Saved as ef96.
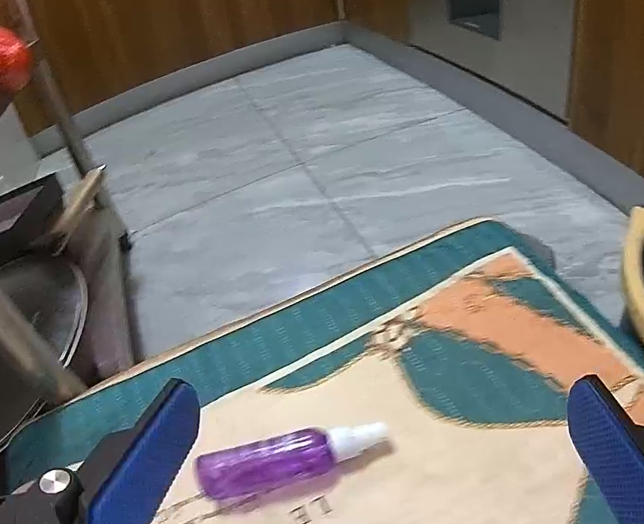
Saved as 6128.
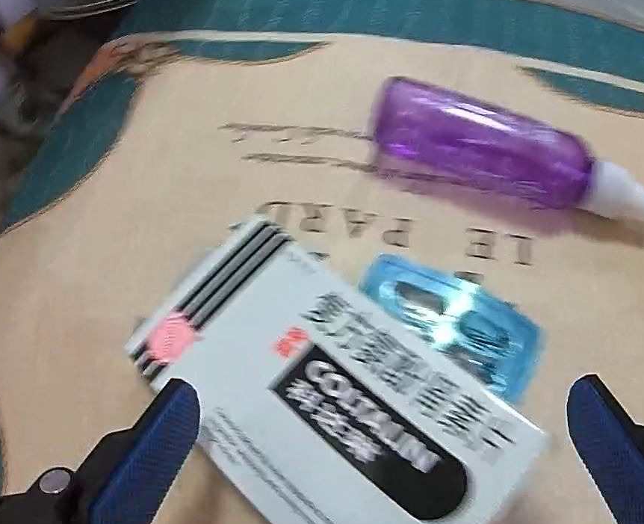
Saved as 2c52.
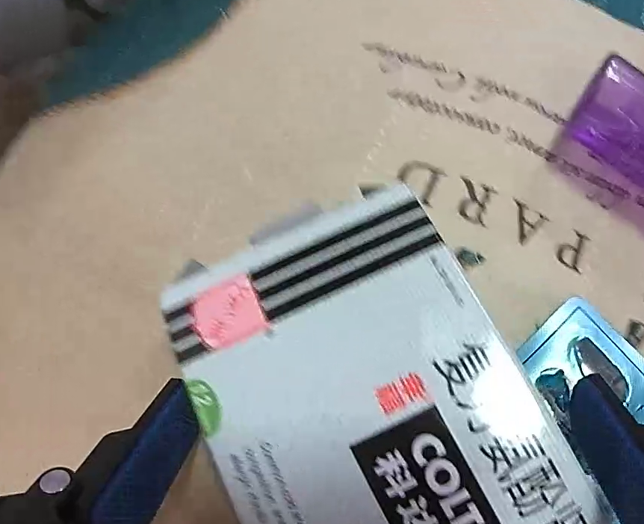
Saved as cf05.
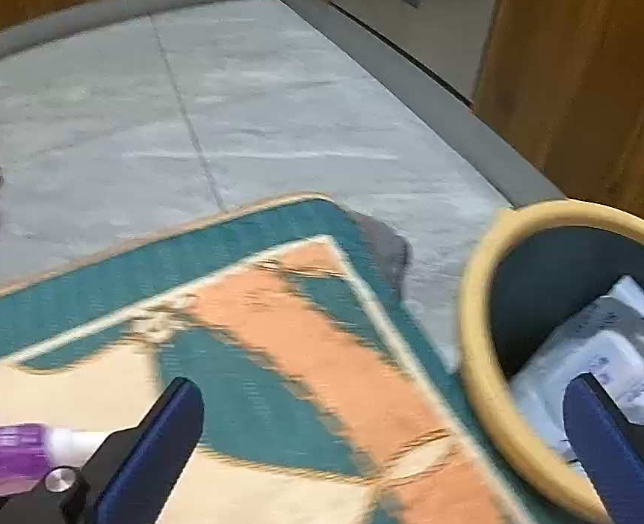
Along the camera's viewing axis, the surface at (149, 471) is 84 mm out.
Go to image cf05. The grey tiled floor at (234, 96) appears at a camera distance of 930 mm.
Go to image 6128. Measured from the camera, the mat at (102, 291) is 185 mm away.
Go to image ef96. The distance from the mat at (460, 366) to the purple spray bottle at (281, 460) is 143 mm.
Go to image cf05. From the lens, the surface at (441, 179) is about 767 mm away.
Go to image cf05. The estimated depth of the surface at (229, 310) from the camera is 288 mm.
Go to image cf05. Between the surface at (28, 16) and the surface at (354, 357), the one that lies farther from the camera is the surface at (28, 16).
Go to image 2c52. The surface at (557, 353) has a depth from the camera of 109 mm.
